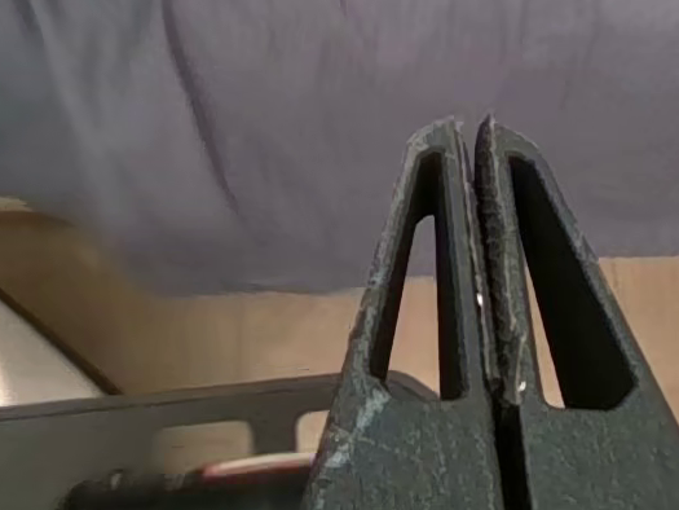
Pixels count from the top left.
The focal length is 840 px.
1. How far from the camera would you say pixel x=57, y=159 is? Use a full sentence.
From the look of it, pixel x=57, y=159 is 448mm from the camera.
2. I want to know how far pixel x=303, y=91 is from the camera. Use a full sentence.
Pixel x=303, y=91 appears at a camera distance of 413mm.
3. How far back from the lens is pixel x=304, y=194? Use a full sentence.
The range from the camera to pixel x=304, y=194 is 480mm.
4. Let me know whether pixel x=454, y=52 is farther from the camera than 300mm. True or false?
True.
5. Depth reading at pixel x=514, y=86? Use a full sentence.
Relative to the camera, pixel x=514, y=86 sits at a depth of 406mm.
